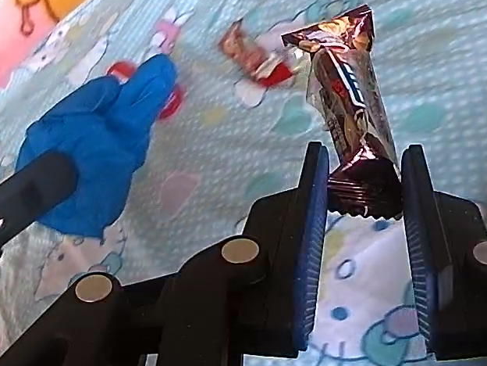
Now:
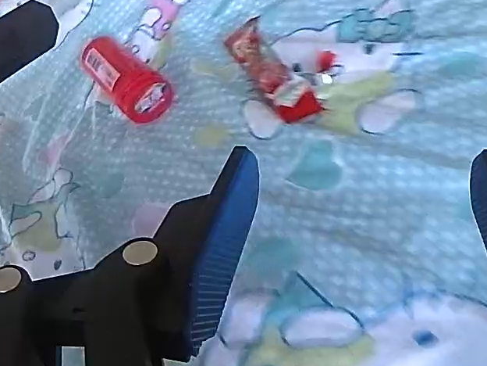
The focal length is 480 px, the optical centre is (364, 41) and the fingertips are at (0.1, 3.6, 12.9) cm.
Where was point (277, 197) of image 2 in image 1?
[264, 145]
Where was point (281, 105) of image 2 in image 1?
[261, 77]
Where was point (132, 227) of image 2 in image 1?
[158, 199]
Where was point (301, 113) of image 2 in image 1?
[277, 79]
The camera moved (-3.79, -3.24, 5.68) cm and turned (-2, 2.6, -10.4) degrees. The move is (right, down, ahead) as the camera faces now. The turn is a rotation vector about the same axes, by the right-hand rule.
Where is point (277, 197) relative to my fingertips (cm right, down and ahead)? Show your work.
Match in image 1: (264, 145)
Lens distortion: small
Without the rotation = (264, 145) rotated by (2, -2.6, 10.4) degrees = (226, 107)
Shift in y = 107 - 197 = -90 px
Pixels from centre = 107 - 41 = 66 px
Depth = (focal length · move down - pixels from centre · move ahead) / shift = (480 · (-3.24) - 66 · 5.68) / (-90) = (-1555.2 - 374.88) / (-90) = -1930.08 / (-90) = 21.4 cm
Right of the camera ≈ -4.1 cm
Down from the camera ≈ 7.2 cm
Offset = (right, down, depth) - fingertips = (-4.1, 7.2, 21.4) - (0.1, 3.6, 12.9) = (-4.2, 3.6, 8.5) cm
If I closed now, would that point be between the fingertips? no
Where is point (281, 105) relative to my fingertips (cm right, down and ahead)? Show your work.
Match in image 1: (261, 77)
Lens distortion: small
Without the rotation = (261, 77) rotated by (2, -2.6, 10.4) degrees = (235, 39)
Shift in y = 39 - 105 = -66 px
Pixels from centre = 39 - 41 = -2 px
Depth = (focal length · move down - pixels from centre · move ahead) / shift = (480 · (-3.24) - (-2) · 5.68) / (-66) = (-1555.2 - (-11.36)) / (-66) = -1543.84 / (-66) = 23.4 cm
Right of the camera = (x - centre x) · depth / focal length = (281 - 364) · 23.4 / 480 = -4.0 cm
Down from the camera = (y - centre y) · depth / focal length = (105 - 41) · 23.4 / 480 = 3.1 cm
Offset = (right, down, depth) - fingertips = (-4.0, 3.1, 23.4) - (0.1, 3.6, 12.9) = (-4.1, -0.5, 10.5) cm
If I closed now, would that point be between the fingertips? no
